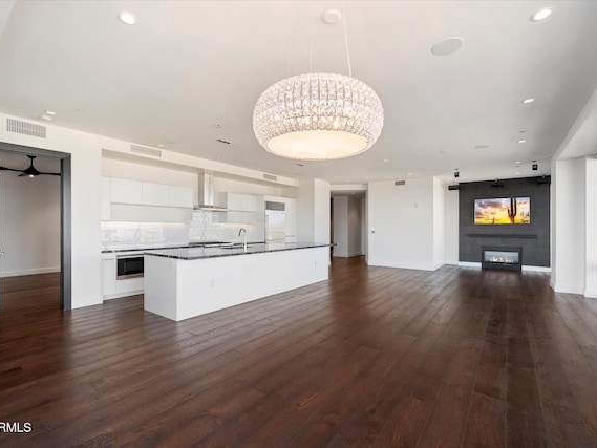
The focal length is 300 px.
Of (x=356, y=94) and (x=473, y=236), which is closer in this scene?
(x=356, y=94)

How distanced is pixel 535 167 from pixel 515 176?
75.6 inches

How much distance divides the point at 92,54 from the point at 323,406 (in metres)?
3.55

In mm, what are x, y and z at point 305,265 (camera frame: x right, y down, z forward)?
(154, 926, 6517)

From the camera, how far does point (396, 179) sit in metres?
9.79

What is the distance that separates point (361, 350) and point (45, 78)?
173 inches

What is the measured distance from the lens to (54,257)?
8.11 m

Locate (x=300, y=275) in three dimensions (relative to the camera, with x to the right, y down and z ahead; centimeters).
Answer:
(4, 110, 635)

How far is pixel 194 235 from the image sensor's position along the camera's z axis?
737cm

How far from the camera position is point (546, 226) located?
907cm

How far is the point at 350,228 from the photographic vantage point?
13.1 meters

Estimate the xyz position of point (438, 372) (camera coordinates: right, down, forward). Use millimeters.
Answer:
(1266, 1357, 2723)

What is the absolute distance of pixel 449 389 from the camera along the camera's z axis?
96.3 inches

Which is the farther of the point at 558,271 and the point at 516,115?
the point at 558,271

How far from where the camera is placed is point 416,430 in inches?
76.8

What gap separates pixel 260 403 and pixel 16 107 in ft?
15.3

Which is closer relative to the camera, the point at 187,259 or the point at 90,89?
the point at 90,89

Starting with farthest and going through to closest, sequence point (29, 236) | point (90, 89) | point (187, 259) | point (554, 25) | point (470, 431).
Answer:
point (29, 236), point (187, 259), point (90, 89), point (554, 25), point (470, 431)

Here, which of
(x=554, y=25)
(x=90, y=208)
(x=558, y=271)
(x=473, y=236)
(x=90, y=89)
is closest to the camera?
(x=554, y=25)

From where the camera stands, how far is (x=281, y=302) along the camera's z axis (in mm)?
5060

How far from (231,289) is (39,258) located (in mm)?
6773

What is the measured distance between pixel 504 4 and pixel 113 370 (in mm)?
4244

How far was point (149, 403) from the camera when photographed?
217cm
